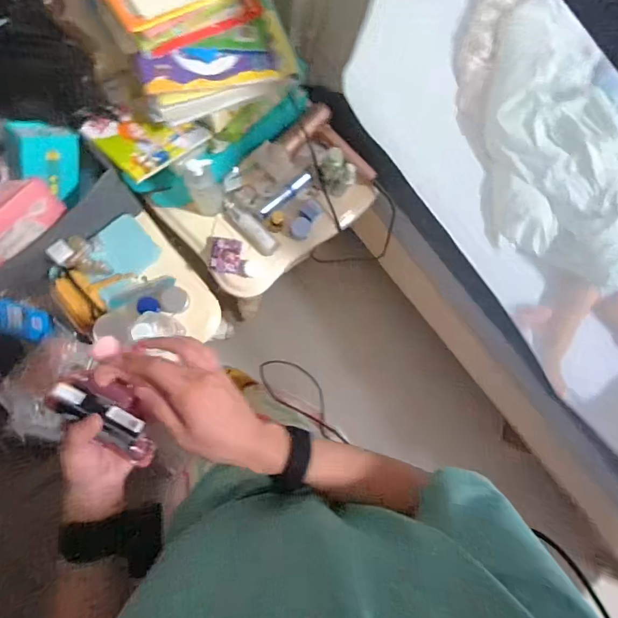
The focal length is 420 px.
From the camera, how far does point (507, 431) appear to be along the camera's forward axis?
1.328 meters

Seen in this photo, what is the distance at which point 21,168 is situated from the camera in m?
0.620

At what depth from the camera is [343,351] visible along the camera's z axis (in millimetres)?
1569

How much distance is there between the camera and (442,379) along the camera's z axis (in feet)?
4.613

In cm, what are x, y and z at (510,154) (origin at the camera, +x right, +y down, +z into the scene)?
(42.4, -32.5, 89.0)

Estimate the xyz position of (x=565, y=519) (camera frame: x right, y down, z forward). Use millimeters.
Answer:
(787, 645, 1295)

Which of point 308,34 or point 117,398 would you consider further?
point 308,34

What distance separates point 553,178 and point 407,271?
48.0cm

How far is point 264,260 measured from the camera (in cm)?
86.4

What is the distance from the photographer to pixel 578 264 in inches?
35.17

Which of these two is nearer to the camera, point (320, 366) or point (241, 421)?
point (241, 421)

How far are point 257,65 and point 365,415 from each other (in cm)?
124.0

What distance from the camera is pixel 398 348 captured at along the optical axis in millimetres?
1467

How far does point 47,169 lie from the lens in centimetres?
65.6

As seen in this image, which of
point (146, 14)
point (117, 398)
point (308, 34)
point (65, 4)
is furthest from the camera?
point (308, 34)

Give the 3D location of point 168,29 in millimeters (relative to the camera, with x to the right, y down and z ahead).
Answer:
(-202, -401, 607)

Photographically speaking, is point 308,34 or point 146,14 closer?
point 146,14

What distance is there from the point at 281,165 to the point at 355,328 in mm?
812

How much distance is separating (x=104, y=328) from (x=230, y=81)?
0.467 meters

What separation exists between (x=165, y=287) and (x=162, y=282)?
0.047 feet

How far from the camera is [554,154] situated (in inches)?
33.96

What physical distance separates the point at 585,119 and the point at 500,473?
1.077 metres

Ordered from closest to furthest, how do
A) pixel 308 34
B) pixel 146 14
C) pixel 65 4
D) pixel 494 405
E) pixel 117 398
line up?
pixel 117 398
pixel 146 14
pixel 65 4
pixel 308 34
pixel 494 405
